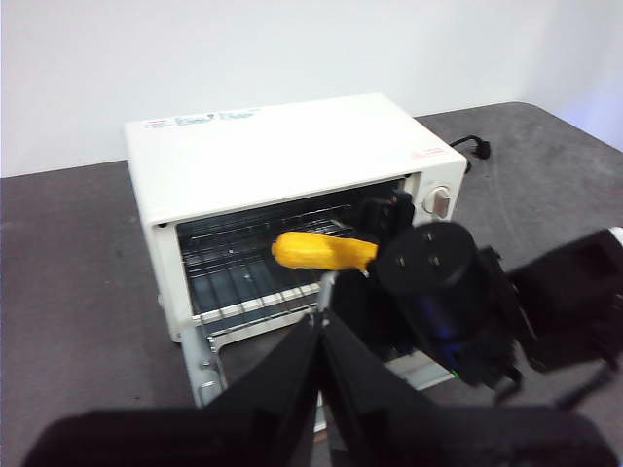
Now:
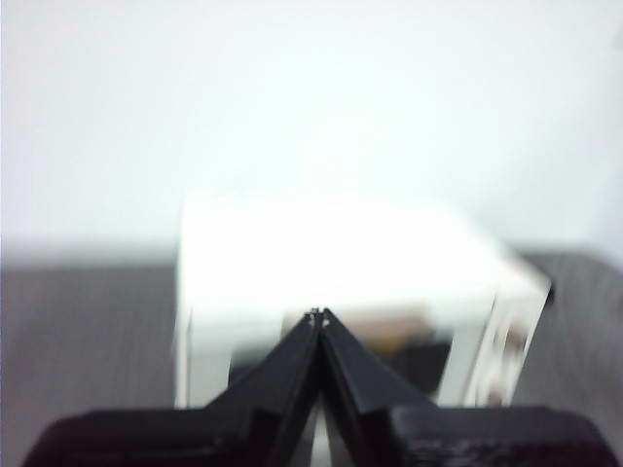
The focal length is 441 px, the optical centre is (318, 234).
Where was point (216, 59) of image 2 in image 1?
out of view
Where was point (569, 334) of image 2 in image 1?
[501, 185]
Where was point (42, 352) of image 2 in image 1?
[27, 268]
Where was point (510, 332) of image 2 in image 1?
[436, 194]
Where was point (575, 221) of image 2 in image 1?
[514, 74]
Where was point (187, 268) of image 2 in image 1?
[143, 179]
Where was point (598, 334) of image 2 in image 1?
[525, 182]
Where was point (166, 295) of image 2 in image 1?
[130, 200]
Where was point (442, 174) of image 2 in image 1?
[382, 42]
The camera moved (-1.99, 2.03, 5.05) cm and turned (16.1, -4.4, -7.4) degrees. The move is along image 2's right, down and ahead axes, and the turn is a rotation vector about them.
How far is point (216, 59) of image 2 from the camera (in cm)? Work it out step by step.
In image 1: out of view, so can't triangulate
Estimated depth ≈ 70.5 cm
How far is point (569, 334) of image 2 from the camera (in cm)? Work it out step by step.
In image 1: (501, 185)
Lens distortion: small
Corrected for the turn = (501, 185) rotated by (-16.1, 4.4, 7.4) degrees = (542, 338)
Disparity in x = 542 - 569 = -27 px
Pixels from centre = 542 - 318 = 224 px
Depth = (focal length * move right - pixels from centre * move ahead) / disparity = (441 * (-1.99) - 224 * 5.05) / (-27) = (-877.59 - 1131.2) / (-27) = -2008.79 / (-27) = 74.4 cm
